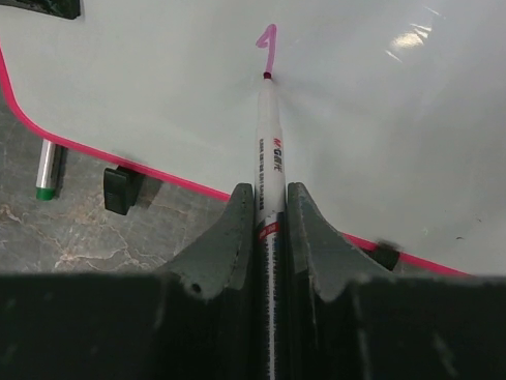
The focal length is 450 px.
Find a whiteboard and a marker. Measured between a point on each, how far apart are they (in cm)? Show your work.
Whiteboard: at (495, 41), depth ≈ 15.6 cm
Marker: at (47, 171), depth ≈ 26.6 cm
Gap across the image ≈ 22.1 cm
Depth gap = 26.6 − 15.6 = 11.0 cm
Total distance = √(gap across the image² + depth gap²) = √(22.1² + 11.0²) = 24.7 cm
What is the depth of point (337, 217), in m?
0.237
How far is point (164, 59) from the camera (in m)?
0.198
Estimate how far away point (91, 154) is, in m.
0.258
